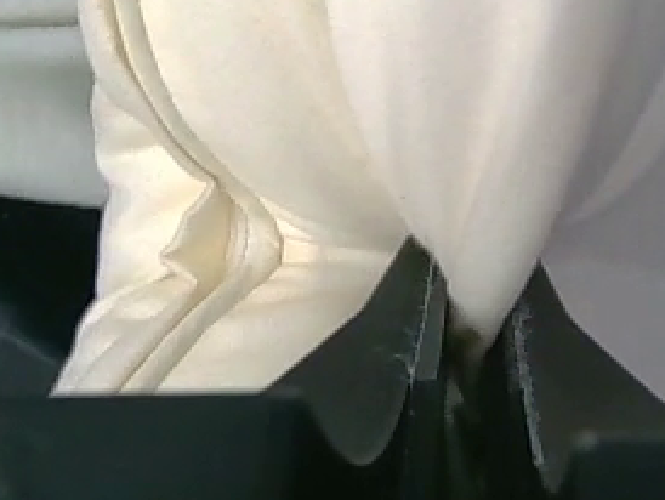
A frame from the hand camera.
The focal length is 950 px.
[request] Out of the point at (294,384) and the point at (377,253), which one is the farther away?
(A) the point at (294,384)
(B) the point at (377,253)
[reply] B
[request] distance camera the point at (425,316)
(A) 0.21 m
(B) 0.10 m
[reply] B
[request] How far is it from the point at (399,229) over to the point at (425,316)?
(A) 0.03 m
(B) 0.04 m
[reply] A
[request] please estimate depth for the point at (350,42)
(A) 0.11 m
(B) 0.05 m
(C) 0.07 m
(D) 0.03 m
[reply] A
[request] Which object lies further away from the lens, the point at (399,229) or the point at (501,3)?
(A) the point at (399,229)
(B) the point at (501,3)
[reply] A
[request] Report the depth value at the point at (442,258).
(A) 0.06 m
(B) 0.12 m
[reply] B
